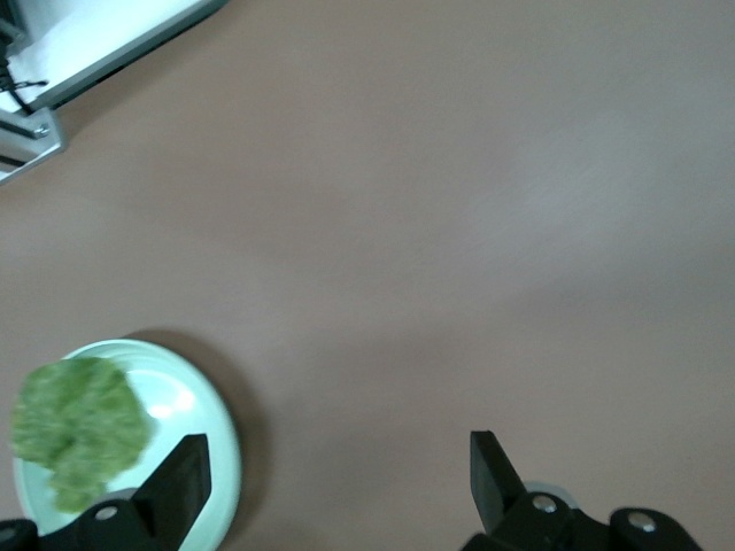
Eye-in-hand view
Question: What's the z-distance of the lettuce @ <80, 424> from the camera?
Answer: Somewhere near 36.4 cm.

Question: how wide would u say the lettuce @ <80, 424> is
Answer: Around 9.8 cm, I'd say.

